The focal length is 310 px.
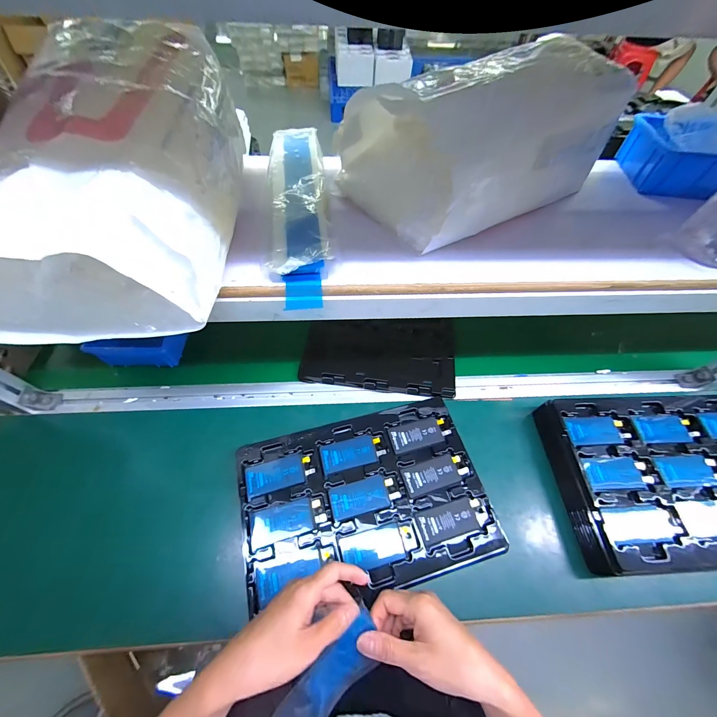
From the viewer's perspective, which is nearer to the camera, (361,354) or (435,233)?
(435,233)

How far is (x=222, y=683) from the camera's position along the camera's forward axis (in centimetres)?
25.4

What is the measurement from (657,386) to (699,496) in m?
0.215

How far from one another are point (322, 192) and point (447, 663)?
54.7 cm

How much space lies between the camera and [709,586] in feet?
1.362

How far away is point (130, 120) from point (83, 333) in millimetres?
205

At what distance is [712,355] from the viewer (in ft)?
1.752

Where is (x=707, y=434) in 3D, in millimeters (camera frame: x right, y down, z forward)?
(520, 113, 468)

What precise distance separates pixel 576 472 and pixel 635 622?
111.6 centimetres

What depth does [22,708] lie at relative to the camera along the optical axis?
0.787 metres

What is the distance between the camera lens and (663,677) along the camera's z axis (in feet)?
3.223

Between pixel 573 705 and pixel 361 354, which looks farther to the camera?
pixel 573 705

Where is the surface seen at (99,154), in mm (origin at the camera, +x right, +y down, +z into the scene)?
(-208, -164, 252)

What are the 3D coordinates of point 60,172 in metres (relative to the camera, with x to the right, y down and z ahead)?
(-0.225, -0.140, 0.237)

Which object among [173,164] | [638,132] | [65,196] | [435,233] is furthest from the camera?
[638,132]

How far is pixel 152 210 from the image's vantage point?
254 millimetres

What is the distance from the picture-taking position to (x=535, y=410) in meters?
0.525

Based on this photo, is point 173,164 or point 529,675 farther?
point 529,675

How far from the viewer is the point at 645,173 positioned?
1.557 ft

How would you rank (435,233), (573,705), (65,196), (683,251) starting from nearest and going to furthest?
1. (65,196)
2. (435,233)
3. (683,251)
4. (573,705)

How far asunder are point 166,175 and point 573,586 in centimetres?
66.1

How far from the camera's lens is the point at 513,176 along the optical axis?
366 mm

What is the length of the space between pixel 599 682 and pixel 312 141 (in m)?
1.782
